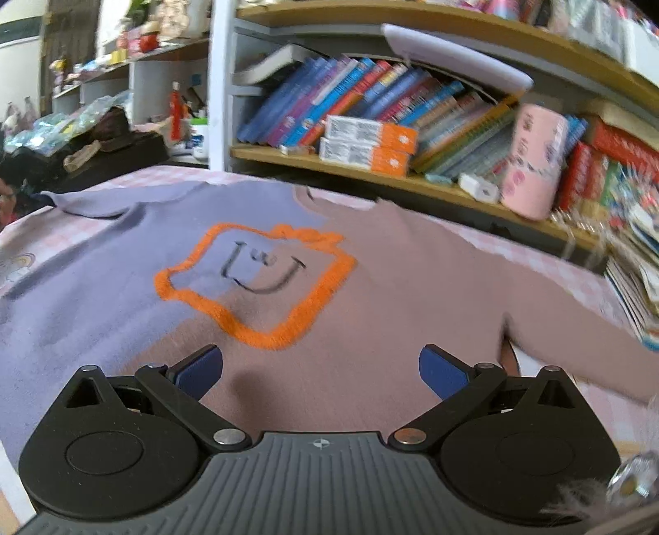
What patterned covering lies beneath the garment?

A pink and white checked cloth

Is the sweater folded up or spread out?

The sweater is spread out flat.

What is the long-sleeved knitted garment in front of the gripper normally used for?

It is worn on the upper body to keep warm.

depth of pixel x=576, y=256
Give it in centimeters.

35.7 cm

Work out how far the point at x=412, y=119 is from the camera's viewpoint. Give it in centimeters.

45.3 cm

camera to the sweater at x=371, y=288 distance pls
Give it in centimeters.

23.3 cm

